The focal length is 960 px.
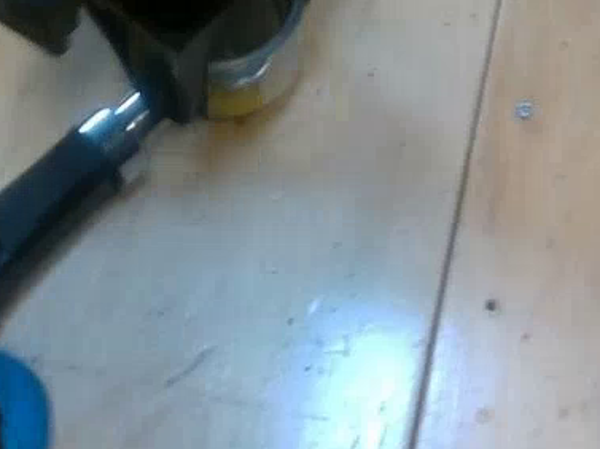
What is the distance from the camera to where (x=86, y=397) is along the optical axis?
31.5 centimetres

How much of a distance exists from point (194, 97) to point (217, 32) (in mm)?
25

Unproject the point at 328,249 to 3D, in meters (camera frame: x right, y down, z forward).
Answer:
(0.010, 0.008, 0.327)

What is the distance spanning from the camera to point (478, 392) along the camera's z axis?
1.022 feet

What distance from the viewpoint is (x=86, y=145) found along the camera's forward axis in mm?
313

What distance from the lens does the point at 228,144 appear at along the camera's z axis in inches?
13.36

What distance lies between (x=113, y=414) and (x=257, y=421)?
0.152 ft

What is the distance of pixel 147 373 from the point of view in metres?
0.32

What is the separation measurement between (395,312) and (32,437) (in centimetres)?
12.1

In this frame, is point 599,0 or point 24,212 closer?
point 24,212

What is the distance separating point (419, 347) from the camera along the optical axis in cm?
31.6

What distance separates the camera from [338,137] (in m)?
0.34

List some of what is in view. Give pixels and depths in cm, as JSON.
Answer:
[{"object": "metal holder", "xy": [31, 212], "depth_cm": 31.0}, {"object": "wooden table", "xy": [572, 268], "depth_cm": 32.2}, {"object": "blue tamper", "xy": [15, 411], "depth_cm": 29.8}, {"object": "small screw", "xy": [524, 110], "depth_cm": 33.9}]

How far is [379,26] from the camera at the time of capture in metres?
0.35

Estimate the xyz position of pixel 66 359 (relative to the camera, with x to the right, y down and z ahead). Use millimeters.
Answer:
(-77, 44, 319)

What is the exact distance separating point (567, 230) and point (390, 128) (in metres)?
0.07
